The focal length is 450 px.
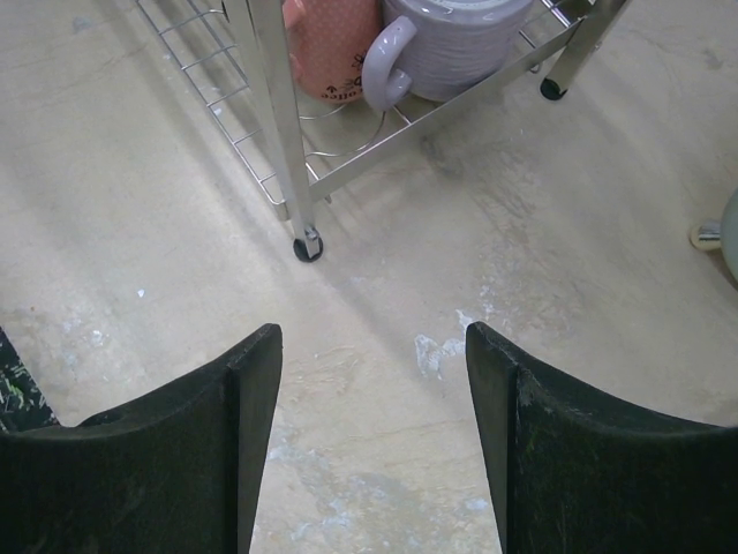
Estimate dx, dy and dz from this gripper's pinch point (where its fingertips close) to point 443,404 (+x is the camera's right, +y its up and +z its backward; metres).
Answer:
(0.051, -0.076, -0.192)

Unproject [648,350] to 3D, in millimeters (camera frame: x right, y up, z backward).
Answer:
(217, -54, -358)

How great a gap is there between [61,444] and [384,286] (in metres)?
0.316

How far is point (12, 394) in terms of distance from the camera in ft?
1.128

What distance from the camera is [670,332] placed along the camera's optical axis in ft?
1.187

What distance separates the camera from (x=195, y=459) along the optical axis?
0.259 ft

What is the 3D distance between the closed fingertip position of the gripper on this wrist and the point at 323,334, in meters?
0.204

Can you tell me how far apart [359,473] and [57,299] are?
26.6cm

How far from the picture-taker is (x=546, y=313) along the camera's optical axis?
36.0 cm

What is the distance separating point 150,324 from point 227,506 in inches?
11.29

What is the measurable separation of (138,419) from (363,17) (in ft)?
0.916

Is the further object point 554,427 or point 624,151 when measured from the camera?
point 624,151

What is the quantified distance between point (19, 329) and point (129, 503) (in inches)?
14.44

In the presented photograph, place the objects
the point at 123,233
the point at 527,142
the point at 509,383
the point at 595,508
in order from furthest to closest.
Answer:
the point at 527,142, the point at 123,233, the point at 509,383, the point at 595,508

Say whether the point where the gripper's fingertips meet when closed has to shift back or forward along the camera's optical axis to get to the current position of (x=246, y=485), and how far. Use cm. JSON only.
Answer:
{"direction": "back", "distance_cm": 4.1}

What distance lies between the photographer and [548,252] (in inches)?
14.63

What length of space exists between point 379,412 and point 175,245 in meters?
0.207

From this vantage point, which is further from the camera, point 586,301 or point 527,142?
point 527,142

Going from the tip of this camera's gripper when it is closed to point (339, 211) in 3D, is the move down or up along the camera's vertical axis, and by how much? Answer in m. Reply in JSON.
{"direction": "up", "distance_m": 0.074}

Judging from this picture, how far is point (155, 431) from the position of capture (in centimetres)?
6.7

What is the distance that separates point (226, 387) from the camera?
0.314ft

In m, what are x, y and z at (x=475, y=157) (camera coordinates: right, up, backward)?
(0.085, 0.107, -0.387)

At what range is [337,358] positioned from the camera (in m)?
0.345

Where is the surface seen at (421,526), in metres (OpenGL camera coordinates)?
(0.032, -0.174, -0.322)

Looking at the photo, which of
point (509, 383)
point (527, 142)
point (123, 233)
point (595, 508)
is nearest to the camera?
point (595, 508)

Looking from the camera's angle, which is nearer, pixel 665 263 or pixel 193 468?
pixel 193 468

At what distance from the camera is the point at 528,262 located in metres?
0.369
